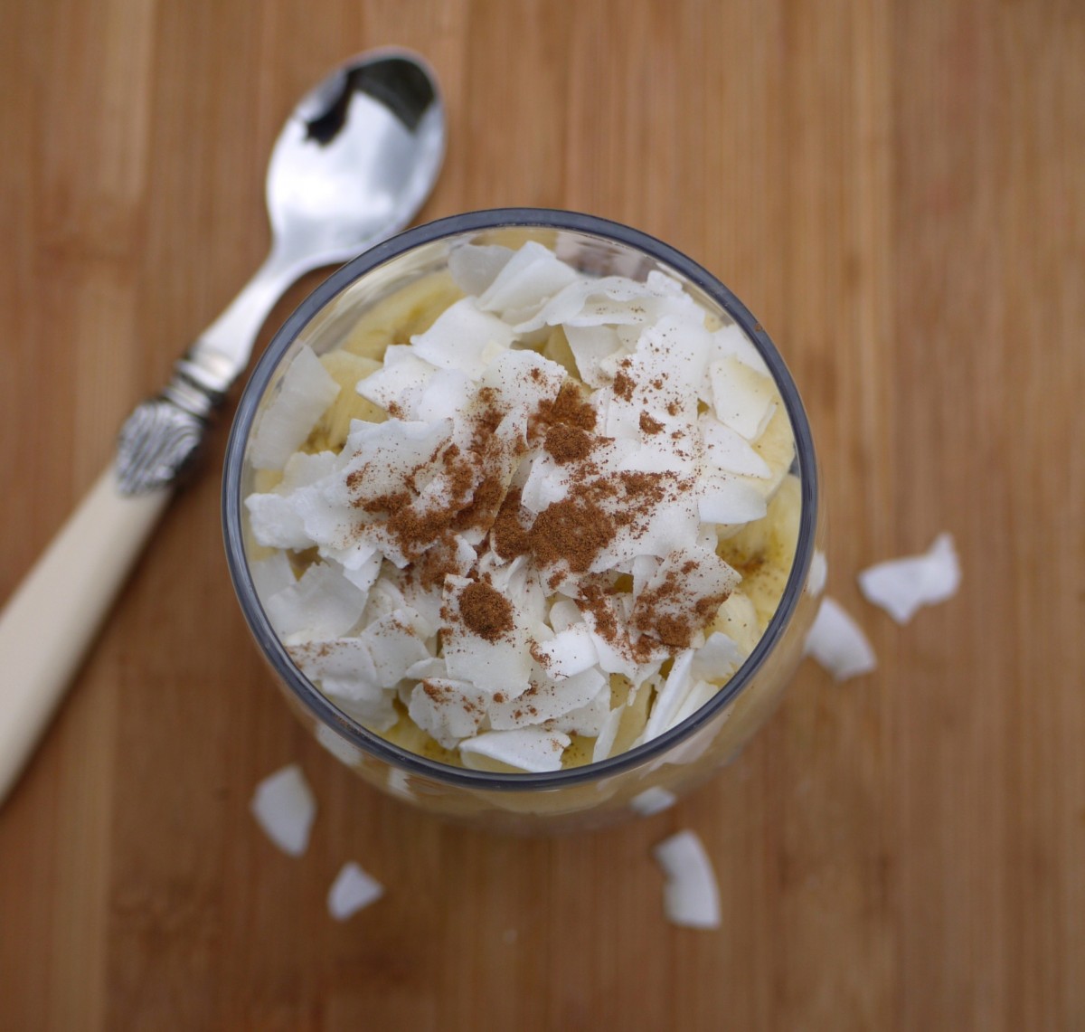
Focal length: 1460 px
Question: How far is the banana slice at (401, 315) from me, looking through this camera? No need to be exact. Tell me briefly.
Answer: That's 212mm.

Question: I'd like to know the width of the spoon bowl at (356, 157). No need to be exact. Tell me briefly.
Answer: Looks like 28mm.

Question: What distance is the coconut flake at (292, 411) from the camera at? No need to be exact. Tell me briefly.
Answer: Approximately 202mm.

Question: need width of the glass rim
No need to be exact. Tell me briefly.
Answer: Something like 80mm.

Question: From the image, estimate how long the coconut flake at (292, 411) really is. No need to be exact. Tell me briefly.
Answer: It's 17mm long.

